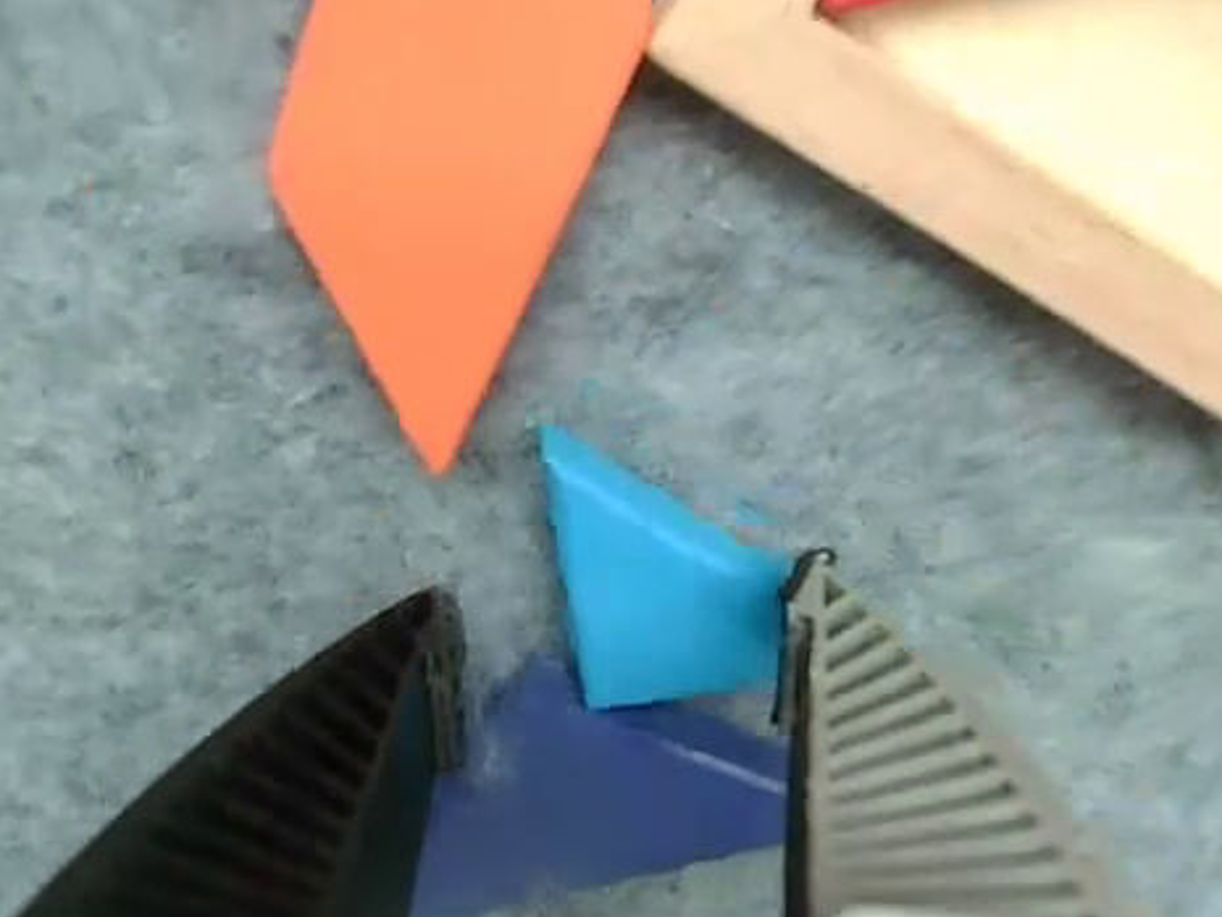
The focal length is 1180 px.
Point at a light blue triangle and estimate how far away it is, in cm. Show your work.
Pixel: (655, 587)
Edges: (560, 570), (747, 545)
Size in pixels = √((747 - 560)² + (570 - 545)²) = 189 px
Actual size ≈ 2.0 cm
Depth = focal length × actual size / size in pixels = 1180 × 2.0 / 189 = 12.5 cm
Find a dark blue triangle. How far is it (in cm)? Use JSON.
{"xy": [595, 786], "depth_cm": 13.8}
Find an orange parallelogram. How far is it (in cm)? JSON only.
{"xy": [461, 101], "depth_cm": 9.7}
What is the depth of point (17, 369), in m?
0.122
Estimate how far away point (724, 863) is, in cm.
15.8
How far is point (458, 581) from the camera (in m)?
0.135
